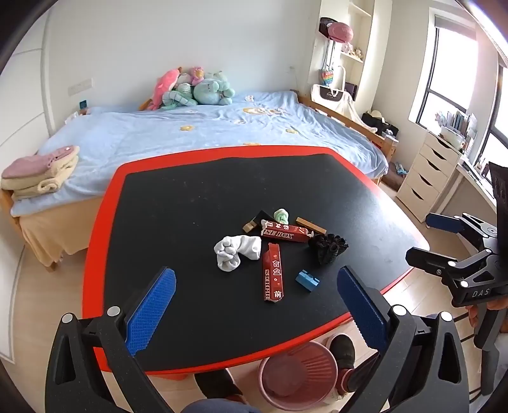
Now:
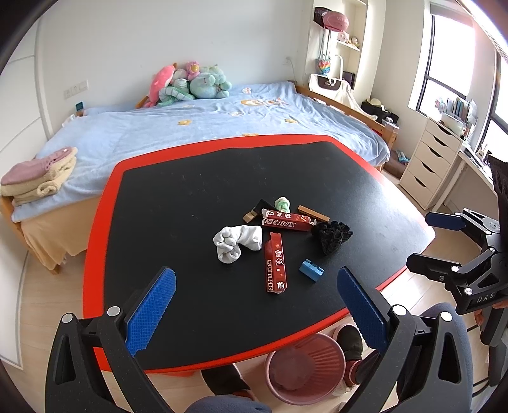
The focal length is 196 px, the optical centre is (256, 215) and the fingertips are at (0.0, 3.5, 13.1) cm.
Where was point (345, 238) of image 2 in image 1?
[341, 250]
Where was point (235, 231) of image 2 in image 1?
[236, 240]
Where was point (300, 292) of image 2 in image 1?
[296, 300]
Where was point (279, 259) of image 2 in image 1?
[276, 269]
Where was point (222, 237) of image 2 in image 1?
[223, 246]
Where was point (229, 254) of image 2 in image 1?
[228, 263]
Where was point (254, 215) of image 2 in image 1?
[254, 225]
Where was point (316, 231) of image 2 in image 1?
[313, 243]
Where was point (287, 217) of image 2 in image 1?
[286, 228]
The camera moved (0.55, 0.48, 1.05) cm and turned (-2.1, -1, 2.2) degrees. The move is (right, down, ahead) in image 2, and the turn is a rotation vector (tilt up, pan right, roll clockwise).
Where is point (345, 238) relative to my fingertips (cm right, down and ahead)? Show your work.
Match in image 1: (341, 250)
Lens distortion: small
Without the rotation = (341, 250) rotated by (2.1, 1, -2.2) degrees = (346, 240)
Parallax in y = 240 - 238 = 2 px, too small to triangulate
Depth by eye ≈ 28.3 cm
Right of the camera ≈ 13.9 cm
Down from the camera ≈ 3.5 cm
From the fingertips = (right, down, depth) - fingertips = (13.9, 3.5, 28.3) - (0.0, 3.5, 13.1) = (13.9, 0.0, 15.2) cm
Between the fingers? no
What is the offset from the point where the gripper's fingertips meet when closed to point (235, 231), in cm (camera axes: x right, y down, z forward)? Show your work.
Match in image 1: (236, 240)
Lens distortion: small
Without the rotation = (236, 240) rotated by (2.1, 1, -2.2) degrees = (240, 233)
Parallax in x = 240 - 235 = 5 px, too small to triangulate
Depth by eye ≈ 26.7 cm
Right of the camera = (x - centre x) * depth / focal length = (235 - 256) * 26.7 / 196 = -2.9 cm
Down from the camera = (y - centre y) * depth / focal length = (231 - 215) * 26.7 / 196 = 2.2 cm
From the fingertips = (right, down, depth) - fingertips = (-2.9, 2.2, 26.7) - (0.0, 3.5, 13.1) = (-2.9, -1.3, 13.6) cm
Between the fingers? no
